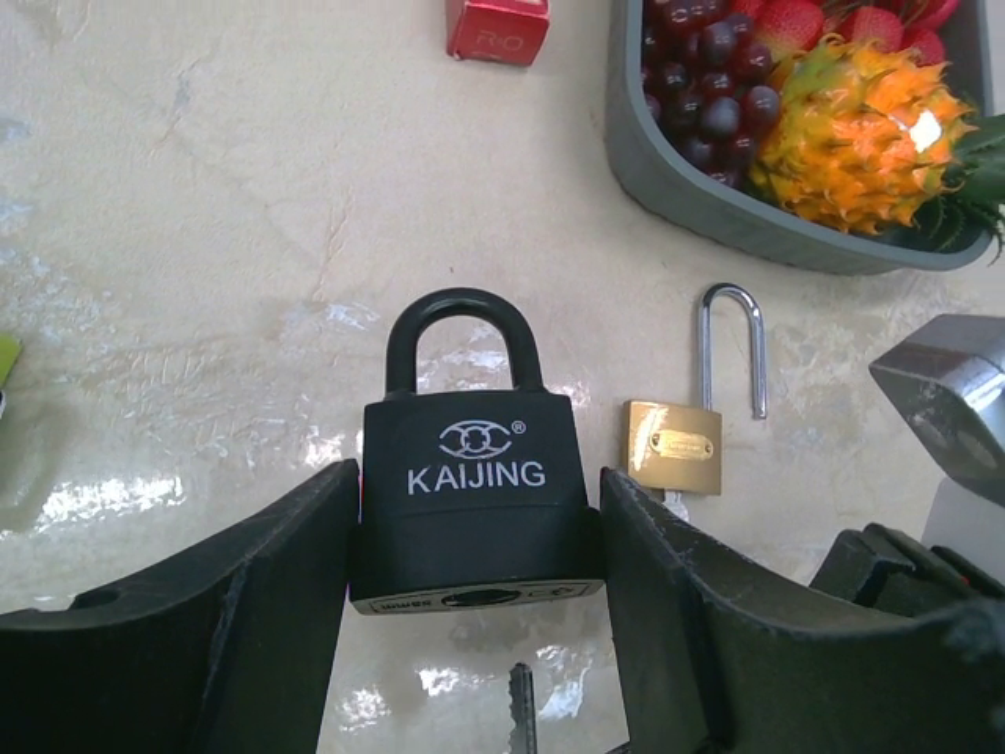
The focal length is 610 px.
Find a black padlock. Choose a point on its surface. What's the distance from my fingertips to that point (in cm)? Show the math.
Where the fingertips would meet: at (478, 483), depth ≈ 14.8 cm
Black padlock: at (476, 519), depth ≈ 13.2 cm
Forward = object depth − fingertip depth = 13.2 − 14.8 = -1.6 cm
Right of the fingertips ≈ 0.0 cm
Down from the fingertips ≈ 0.5 cm
Distance = √(forward² + right² + down²) = √((-1.6)² + 0.0² + 0.5²) = 1.7 cm
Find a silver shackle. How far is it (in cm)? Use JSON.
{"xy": [759, 341], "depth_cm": 36.5}
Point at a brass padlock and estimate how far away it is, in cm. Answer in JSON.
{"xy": [676, 440], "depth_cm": 32.0}
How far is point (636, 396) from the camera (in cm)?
33.5
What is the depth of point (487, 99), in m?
0.34
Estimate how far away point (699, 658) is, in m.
0.08
